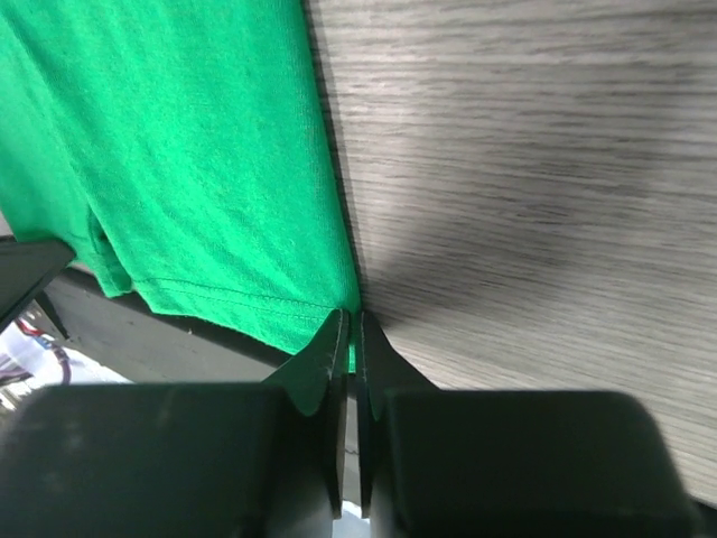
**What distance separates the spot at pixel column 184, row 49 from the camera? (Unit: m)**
around 0.115m

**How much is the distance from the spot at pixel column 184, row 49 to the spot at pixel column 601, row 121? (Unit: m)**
around 0.102m

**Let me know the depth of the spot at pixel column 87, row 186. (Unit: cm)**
around 17.4cm

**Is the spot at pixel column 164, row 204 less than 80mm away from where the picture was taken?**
no

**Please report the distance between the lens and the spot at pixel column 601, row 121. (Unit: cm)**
around 7.9cm

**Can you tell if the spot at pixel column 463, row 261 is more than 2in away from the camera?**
yes

